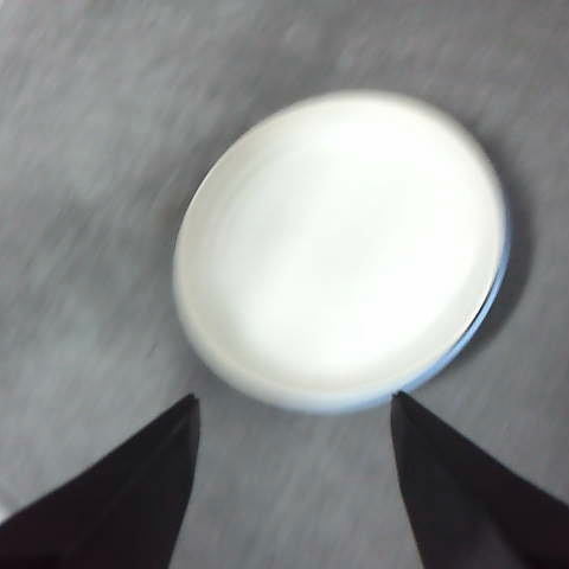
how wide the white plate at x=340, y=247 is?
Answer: 217 millimeters
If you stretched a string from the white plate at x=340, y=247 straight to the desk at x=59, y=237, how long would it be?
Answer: Best guess: 266 millimeters.
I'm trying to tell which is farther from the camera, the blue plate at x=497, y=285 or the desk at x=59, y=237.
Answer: The desk.
